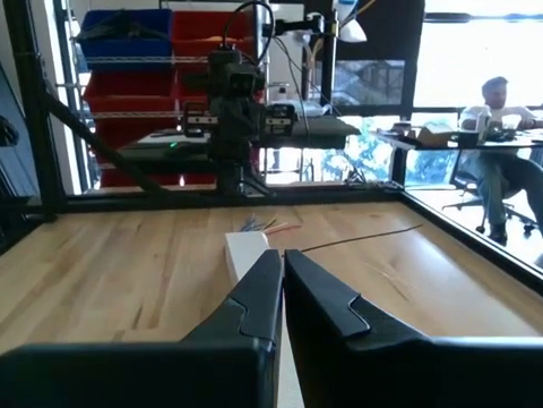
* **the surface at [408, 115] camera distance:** 11.5 feet.
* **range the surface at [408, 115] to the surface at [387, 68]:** 1.6 feet.
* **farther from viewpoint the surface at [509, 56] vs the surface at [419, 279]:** The surface at [509, 56].
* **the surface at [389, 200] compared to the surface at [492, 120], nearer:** The surface at [389, 200].
